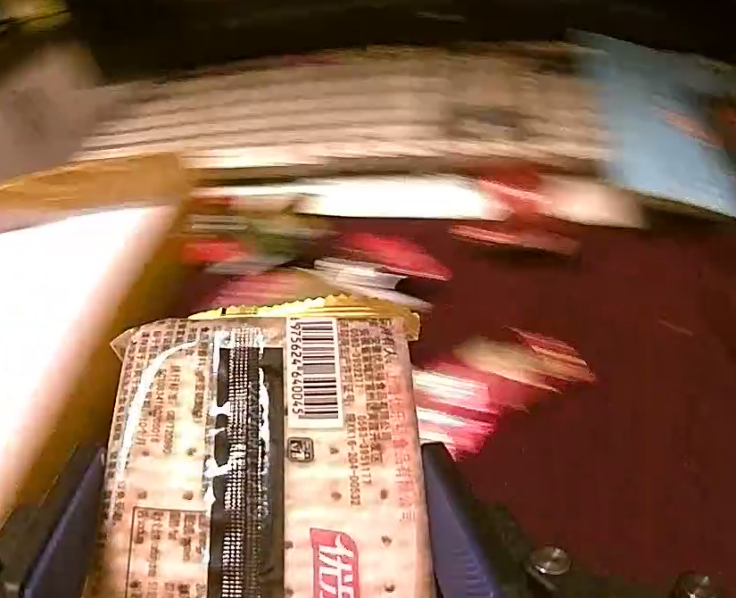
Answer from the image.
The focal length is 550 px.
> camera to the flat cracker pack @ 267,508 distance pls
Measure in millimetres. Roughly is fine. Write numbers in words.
Ninety-seven millimetres.
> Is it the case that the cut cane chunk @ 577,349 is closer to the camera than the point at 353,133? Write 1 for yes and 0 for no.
No cut cane chunk in this image.
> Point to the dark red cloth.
667,464
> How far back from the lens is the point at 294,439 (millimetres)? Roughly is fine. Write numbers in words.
One hundred seven millimetres.
